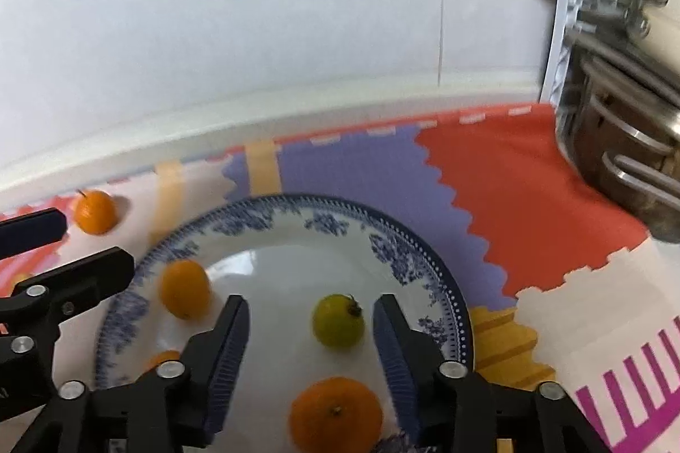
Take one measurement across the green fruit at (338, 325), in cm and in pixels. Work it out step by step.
Physical size ≈ 3.0 cm
Endpoints: (338, 293), (338, 351)
Size in pixels = 351 − 293 = 58 px
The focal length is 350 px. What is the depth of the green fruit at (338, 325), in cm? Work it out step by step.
Depth = focal length × physical size / size in pixels = 350 × 3.0 / 58 = 18.1 cm
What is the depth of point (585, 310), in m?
0.169
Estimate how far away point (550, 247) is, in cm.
20.9
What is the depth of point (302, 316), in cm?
19.7
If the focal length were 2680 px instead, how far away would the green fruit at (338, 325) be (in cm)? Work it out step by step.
Depth = focal length × physical size / size in pixels = 2680 × 3.0 / 58 = 138.6 cm
